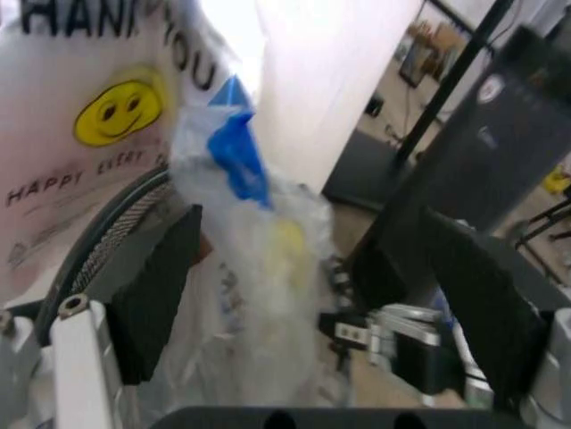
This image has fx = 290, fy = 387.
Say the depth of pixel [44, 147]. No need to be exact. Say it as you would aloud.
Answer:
Eleven inches.
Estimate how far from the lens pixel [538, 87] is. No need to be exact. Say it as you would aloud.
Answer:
Twenty-one inches.
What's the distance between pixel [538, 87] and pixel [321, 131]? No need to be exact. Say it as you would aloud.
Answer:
Sixteen inches.
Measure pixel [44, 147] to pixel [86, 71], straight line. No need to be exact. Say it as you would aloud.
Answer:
Three inches.
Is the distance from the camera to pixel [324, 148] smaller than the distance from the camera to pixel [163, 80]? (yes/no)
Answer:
No.
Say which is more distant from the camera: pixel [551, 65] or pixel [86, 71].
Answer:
Pixel [551, 65].
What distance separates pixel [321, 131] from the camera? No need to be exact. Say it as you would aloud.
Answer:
Twenty-four inches.
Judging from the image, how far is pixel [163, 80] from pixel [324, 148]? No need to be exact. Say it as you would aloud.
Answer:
Sixteen inches.
